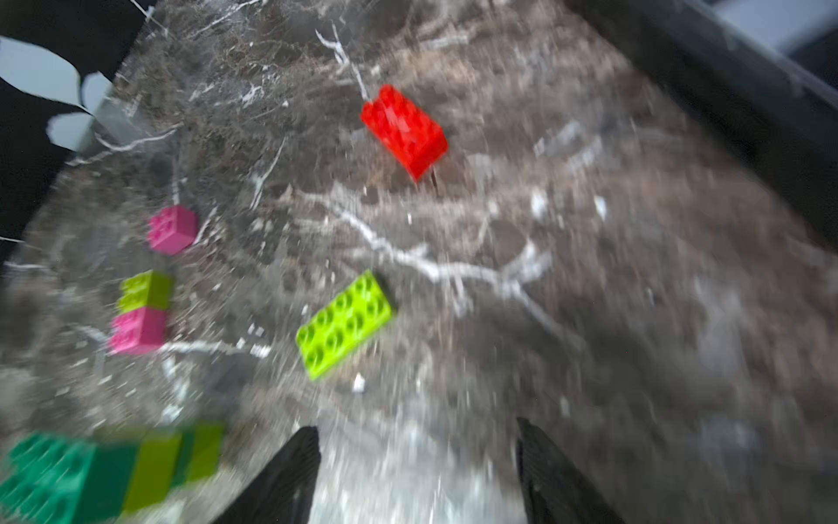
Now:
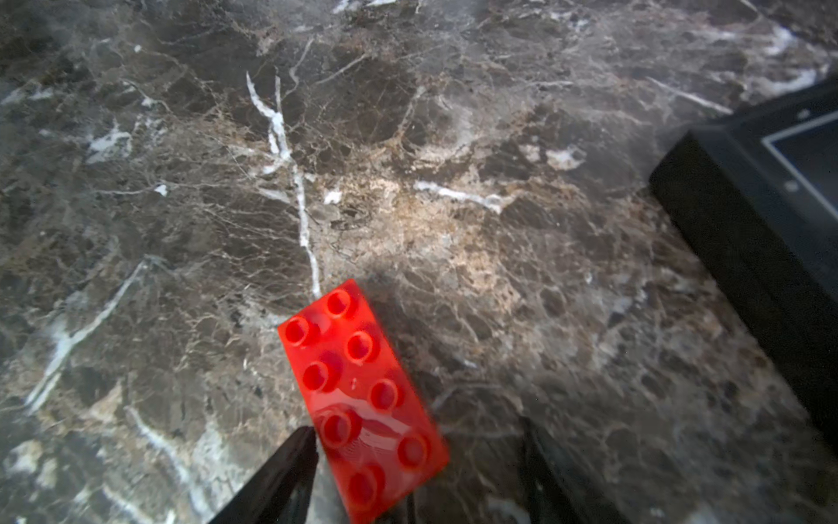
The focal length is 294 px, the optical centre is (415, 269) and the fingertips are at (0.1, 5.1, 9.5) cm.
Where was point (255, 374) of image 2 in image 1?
[352, 156]
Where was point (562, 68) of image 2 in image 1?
out of view
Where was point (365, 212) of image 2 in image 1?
[394, 69]
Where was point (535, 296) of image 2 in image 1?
[487, 68]
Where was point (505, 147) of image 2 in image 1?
[467, 5]
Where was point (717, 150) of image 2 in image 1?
out of view
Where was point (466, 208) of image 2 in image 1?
[448, 44]
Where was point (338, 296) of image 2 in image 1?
[382, 93]
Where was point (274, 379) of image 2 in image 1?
[361, 154]
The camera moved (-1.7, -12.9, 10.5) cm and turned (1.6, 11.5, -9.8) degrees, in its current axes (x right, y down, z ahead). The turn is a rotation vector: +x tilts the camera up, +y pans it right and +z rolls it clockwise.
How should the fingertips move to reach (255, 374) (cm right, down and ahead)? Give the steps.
Same point in image 1: (352, 156)
Lens distortion: small, but non-square pixels can throw off triangulation
Estimated depth ≈ 12.0 cm
Right of the camera ≈ -6.6 cm
Down from the camera ≈ 4.0 cm
From the fingertips = (right, down, depth) - fingertips = (-6.6, 4.0, 12.0) - (0.1, 5.1, 9.5) = (-6.7, -1.1, 2.5) cm
If I closed now, would that point be between the fingertips? no
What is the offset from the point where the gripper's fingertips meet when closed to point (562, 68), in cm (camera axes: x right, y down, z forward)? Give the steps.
Same point in image 1: out of view, so can't triangulate
Estimated depth ≈ 15.3 cm
Right of the camera ≈ 7.7 cm
Down from the camera ≈ -9.8 cm
From the fingertips = (right, down, depth) - fingertips = (7.7, -9.8, 15.3) - (0.1, 5.1, 9.5) = (7.6, -14.9, 5.8) cm
If I closed now, would that point be between the fingertips? no
